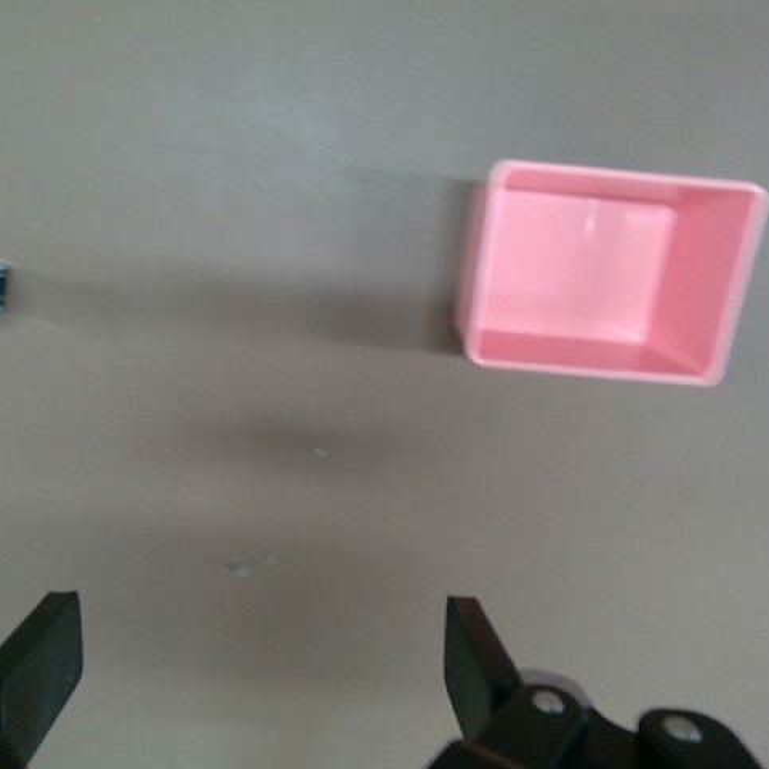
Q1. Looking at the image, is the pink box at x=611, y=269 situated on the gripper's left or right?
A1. Right

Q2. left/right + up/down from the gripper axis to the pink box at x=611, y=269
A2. Right by 20.9 cm; up by 10.8 cm

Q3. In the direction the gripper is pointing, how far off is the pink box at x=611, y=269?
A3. Around 25.0 cm

